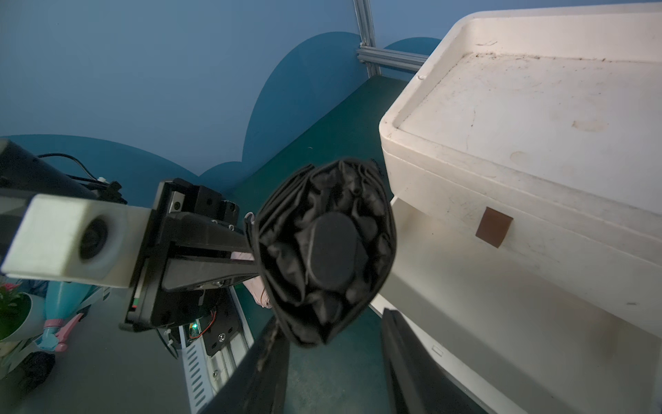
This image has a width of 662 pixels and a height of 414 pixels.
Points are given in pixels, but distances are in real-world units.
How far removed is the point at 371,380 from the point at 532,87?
387 millimetres

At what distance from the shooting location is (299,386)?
1.172 ft

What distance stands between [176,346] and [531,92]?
2.205ft

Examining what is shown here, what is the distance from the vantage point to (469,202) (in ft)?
0.700

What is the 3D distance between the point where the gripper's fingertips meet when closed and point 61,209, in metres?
0.122

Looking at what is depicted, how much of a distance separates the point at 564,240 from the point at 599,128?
3.53 inches

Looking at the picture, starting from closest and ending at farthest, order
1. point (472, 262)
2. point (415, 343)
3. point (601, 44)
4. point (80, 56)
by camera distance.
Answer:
1. point (415, 343)
2. point (601, 44)
3. point (472, 262)
4. point (80, 56)

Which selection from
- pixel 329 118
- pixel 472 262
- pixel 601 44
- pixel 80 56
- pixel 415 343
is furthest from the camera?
pixel 329 118

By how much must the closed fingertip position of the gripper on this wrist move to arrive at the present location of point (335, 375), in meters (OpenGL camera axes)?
(0.006, -0.202, -0.255)

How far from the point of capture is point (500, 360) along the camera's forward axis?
0.249 m

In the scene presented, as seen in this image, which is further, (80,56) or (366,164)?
(80,56)

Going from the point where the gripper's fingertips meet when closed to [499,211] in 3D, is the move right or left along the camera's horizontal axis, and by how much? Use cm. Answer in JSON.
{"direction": "right", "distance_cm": 14.1}

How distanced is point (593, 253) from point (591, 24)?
201 millimetres

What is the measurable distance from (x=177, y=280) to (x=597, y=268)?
29.6 centimetres

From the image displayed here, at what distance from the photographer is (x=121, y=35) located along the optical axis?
473mm

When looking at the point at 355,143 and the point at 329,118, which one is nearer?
the point at 355,143

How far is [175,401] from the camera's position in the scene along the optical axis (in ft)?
1.325

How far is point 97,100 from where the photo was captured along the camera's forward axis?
500 millimetres

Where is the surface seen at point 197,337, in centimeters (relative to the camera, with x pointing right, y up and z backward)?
(-26.1, -25.7, -45.3)

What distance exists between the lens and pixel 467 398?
0.741ft

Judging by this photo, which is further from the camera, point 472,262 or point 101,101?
point 101,101

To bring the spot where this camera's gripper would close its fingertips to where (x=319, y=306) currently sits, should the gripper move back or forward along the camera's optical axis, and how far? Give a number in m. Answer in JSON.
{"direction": "back", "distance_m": 0.021}

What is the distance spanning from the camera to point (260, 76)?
2.144ft

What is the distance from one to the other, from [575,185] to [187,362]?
0.604m

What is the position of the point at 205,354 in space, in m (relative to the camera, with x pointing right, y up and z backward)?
(-0.236, -0.277, -0.436)

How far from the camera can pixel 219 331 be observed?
44.4 cm

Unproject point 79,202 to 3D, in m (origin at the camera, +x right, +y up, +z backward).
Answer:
(-0.108, -0.003, -0.099)
